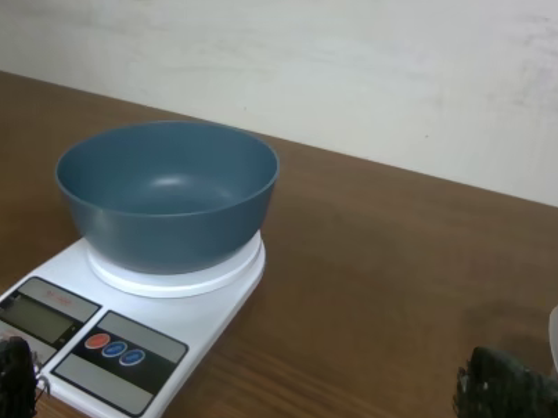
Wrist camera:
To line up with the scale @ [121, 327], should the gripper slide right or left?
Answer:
left
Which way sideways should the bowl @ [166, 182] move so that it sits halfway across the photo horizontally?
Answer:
right
